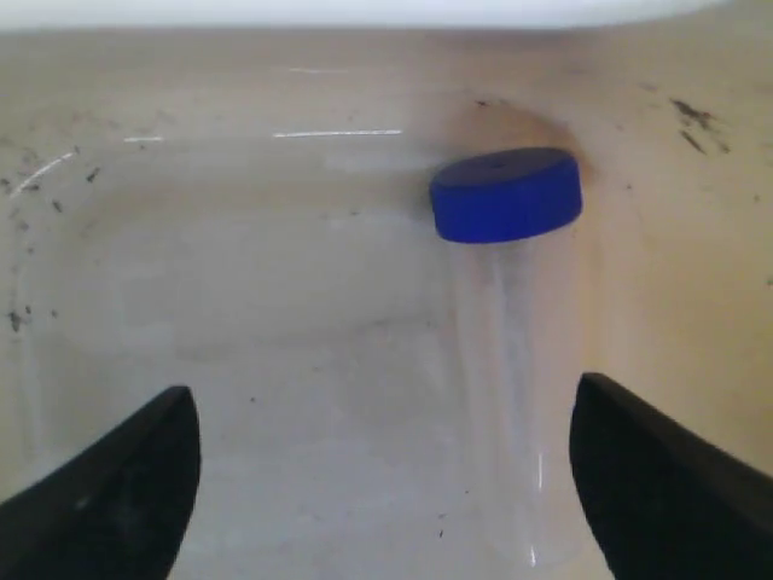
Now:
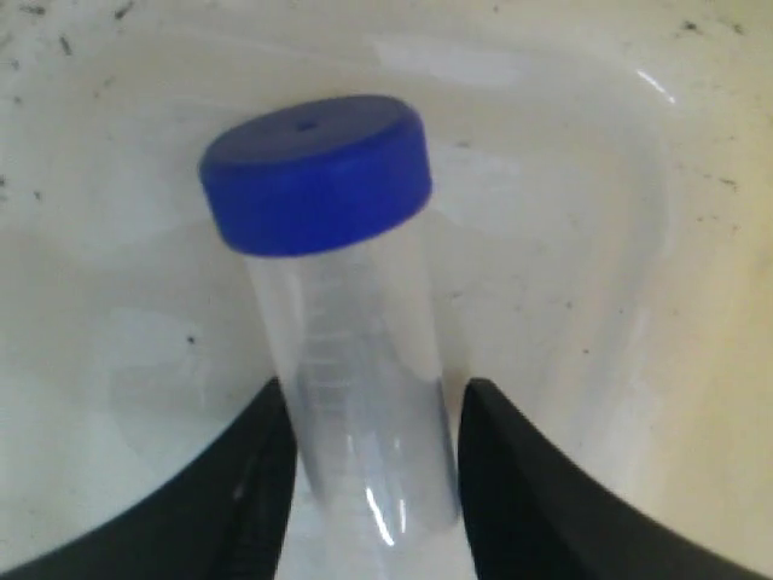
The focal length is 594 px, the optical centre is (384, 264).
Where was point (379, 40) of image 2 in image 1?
[282, 156]
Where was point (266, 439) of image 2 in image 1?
on the gripper
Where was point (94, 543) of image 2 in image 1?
on the gripper
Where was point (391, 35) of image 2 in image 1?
[290, 151]
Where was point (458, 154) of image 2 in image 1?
[355, 223]
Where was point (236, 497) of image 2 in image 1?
on the gripper
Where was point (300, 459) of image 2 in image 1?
on the gripper
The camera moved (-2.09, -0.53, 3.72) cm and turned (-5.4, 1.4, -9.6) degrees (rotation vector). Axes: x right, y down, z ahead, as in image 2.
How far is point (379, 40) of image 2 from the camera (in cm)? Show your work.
In image 1: (282, 156)
Lens distortion: small
With the camera's turn undone = (282, 156) rotated by (5.4, -1.4, 9.6) degrees = (289, 79)
Shift in x = 289 - 379 = -90 px
Pixels from centre = 289 - 384 = -95 px
Depth = (focal length · move right - pixels from centre · move ahead) / shift = (594 · (-2.09) - (-95) · 3.72) / (-90) = (-1241.46 - (-353.4)) / (-90) = -888.06 / (-90) = 9.9 cm
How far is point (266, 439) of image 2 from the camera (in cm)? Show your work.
In image 1: it moves with the camera, so can't triangulate
Depth by eye ≈ 9.2 cm
